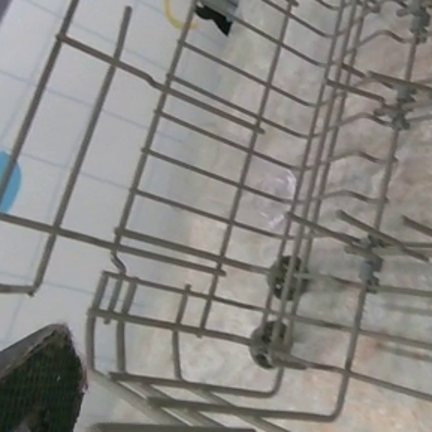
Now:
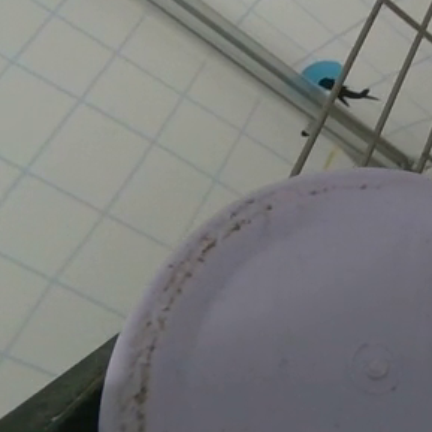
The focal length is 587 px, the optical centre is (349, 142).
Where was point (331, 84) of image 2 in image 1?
out of view
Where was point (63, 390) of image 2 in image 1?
on the gripper
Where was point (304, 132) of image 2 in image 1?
out of view
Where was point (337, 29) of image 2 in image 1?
out of view
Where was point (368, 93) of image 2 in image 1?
out of view
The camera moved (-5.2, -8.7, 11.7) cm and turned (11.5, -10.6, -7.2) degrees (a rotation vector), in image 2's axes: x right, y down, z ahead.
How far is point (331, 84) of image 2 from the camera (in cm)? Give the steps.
In image 1: out of view, so can't triangulate
Depth ~ 73.0 cm
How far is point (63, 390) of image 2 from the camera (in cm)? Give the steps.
In image 1: it moves with the camera, so can't triangulate
Depth ~ 7.0 cm
